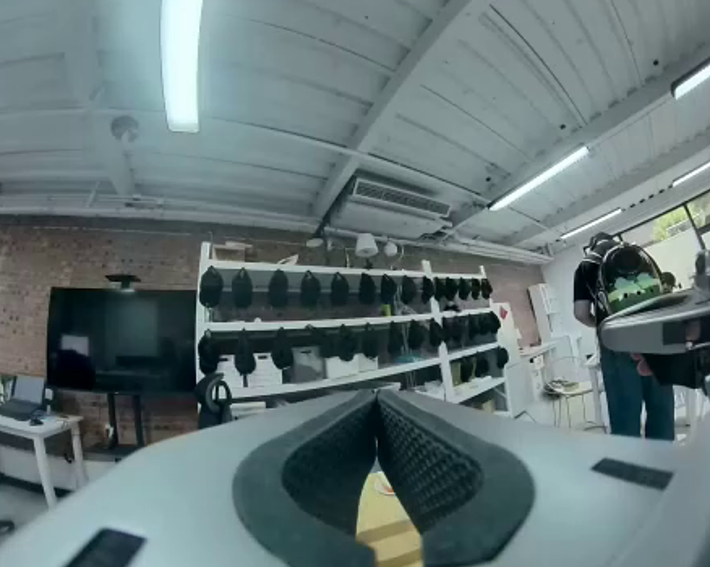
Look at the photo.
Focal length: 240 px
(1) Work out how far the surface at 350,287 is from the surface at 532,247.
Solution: 4.53 m
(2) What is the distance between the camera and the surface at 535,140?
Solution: 1.82 m
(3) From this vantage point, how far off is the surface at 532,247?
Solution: 4.47 m
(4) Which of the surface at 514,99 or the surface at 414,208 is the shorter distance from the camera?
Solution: the surface at 514,99
